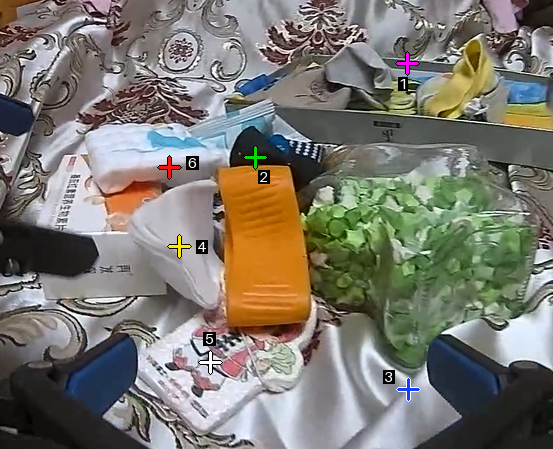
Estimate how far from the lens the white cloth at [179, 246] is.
0.218 metres

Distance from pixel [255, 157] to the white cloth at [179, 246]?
0.071 metres

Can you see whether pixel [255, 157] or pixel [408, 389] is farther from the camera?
Pixel [255, 157]

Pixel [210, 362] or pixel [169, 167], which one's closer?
Pixel [210, 362]

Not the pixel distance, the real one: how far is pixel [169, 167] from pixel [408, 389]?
0.186 metres

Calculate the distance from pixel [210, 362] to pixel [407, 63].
0.517 metres

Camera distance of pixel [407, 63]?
0.580 metres

